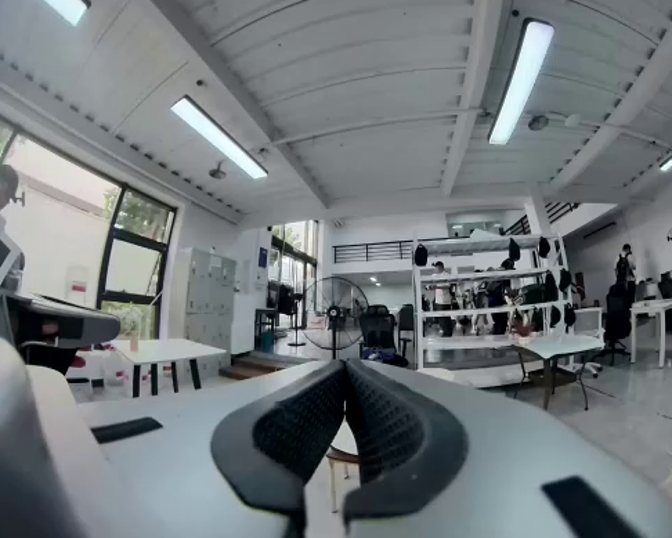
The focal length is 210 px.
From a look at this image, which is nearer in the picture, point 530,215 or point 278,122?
point 278,122

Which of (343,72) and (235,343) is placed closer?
(343,72)

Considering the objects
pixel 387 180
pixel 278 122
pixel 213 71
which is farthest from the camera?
pixel 387 180

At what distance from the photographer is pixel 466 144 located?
6.934 feet

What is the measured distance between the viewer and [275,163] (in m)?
3.005

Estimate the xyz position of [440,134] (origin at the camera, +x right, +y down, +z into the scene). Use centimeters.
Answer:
(138.0, -176.0, 227.1)

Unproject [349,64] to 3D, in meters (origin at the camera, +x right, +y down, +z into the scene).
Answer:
(0.106, -1.921, 1.459)

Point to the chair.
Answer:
(340,457)

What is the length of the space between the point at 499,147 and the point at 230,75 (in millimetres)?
3585

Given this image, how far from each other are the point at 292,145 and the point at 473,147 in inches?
103.22

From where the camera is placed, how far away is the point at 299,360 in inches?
155.59

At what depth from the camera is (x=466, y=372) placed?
2899 mm

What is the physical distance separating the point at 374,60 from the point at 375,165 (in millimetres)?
1694

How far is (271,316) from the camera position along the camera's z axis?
5.683 meters

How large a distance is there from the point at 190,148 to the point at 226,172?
0.735 meters

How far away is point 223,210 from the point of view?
4267 mm

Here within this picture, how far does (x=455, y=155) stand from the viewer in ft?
7.852

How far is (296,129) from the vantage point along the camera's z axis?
2.328 metres
